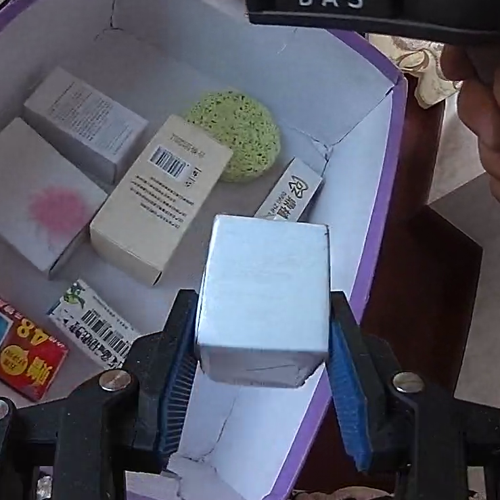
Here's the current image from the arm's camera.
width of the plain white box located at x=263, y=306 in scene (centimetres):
3.3
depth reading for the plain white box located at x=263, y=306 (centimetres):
10.3
